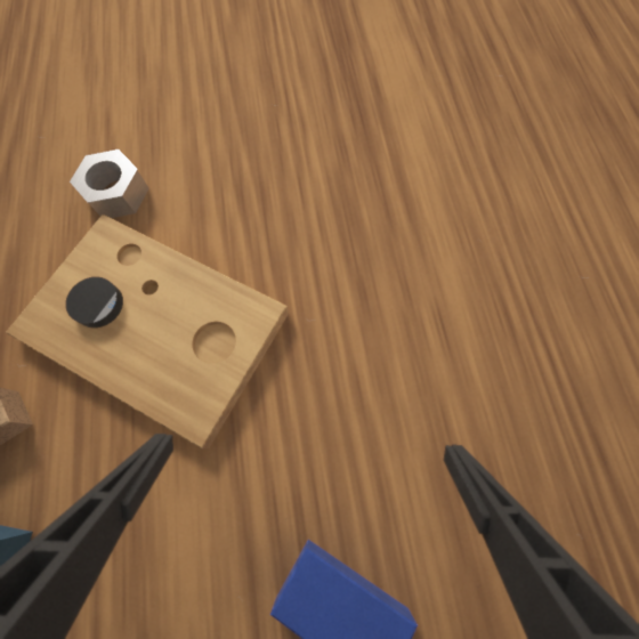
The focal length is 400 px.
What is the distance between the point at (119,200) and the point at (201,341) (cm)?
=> 9.5
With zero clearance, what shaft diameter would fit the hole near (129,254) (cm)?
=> 1.3
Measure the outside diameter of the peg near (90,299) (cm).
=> 2.5
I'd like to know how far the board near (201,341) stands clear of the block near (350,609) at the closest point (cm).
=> 6.1
